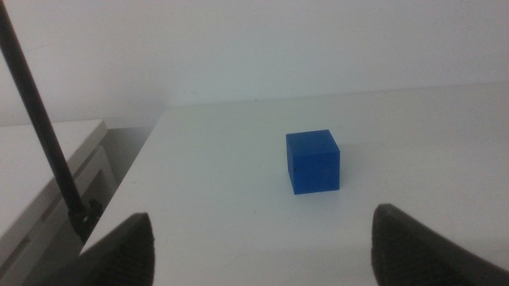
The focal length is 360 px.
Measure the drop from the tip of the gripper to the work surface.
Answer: The drop is 7 inches.
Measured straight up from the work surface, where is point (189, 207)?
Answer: It's 0 inches up.
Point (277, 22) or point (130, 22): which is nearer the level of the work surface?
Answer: It's point (277, 22).
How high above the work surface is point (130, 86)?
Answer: Its height is 2 inches.
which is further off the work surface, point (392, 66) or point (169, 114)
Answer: It's point (392, 66).
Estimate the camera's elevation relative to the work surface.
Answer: The camera is at 10 inches.
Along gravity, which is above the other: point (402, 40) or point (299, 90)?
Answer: Point (402, 40) is higher.
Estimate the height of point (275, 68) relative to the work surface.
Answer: Its height is 2 inches.
